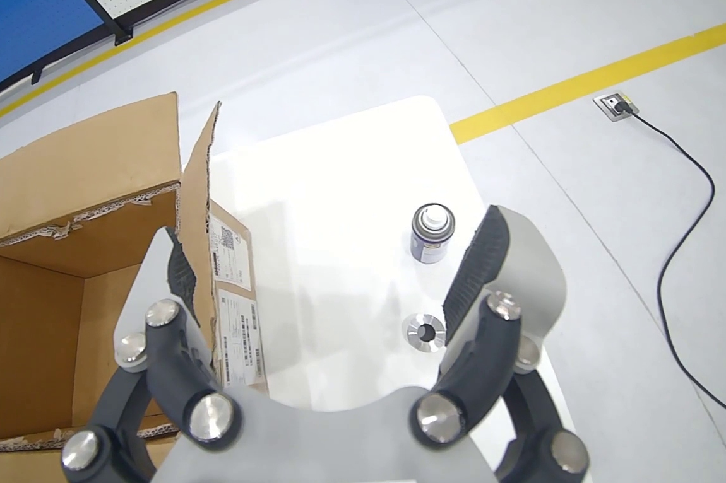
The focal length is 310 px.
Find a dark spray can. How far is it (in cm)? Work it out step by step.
Pixel: (430, 236)
Edges: (412, 233), (453, 234)
Span in the image = sqrt((453 - 412)**2 + (234 - 233)**2) = 41 px
Actual span ~ 4.1 cm
Depth = focal length * actual span / span in the image = 310 * 4.1 / 41 = 31.0 cm
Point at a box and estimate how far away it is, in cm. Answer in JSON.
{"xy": [71, 255], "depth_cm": 40.6}
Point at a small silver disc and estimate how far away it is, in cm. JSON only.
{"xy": [425, 331], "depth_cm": 32.0}
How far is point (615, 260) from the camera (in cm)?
82.1
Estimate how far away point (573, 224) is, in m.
0.891
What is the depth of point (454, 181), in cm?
42.2
